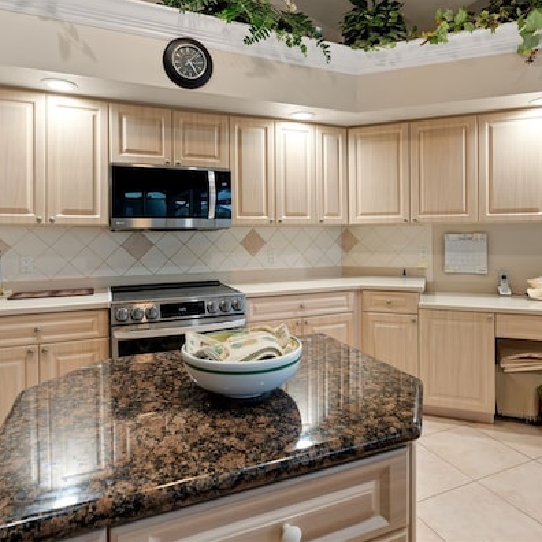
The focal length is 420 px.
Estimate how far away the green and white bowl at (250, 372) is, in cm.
98.2
